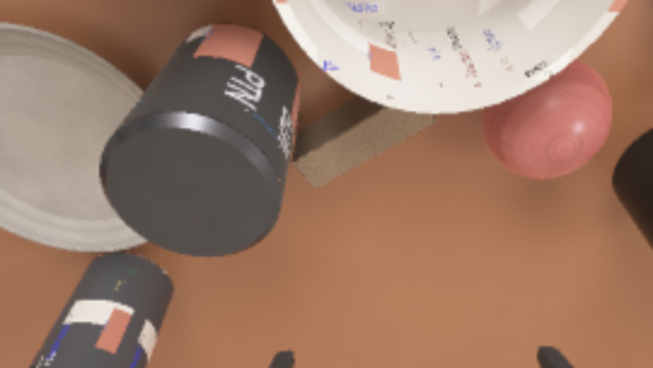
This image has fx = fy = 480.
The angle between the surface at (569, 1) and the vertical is 2 deg.
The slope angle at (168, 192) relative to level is 0 deg.
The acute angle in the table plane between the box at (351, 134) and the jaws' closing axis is 31 deg.
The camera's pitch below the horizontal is 55 deg.
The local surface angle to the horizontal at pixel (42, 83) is 0 deg.
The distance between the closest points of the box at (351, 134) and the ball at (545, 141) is 26 mm.
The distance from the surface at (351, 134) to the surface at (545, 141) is 99 mm.
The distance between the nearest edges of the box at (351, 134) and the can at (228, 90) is 7 mm.
